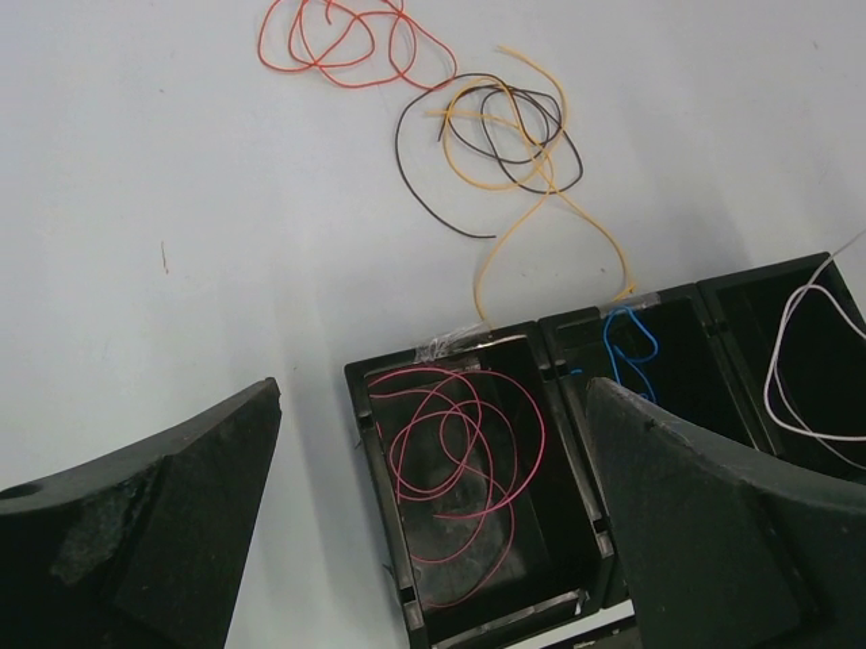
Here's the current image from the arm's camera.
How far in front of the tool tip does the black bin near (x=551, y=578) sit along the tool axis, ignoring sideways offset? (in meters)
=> around 0.012 metres
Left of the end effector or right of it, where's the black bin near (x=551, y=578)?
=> right
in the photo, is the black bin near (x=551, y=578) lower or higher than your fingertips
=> lower
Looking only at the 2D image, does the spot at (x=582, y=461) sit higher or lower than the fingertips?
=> lower
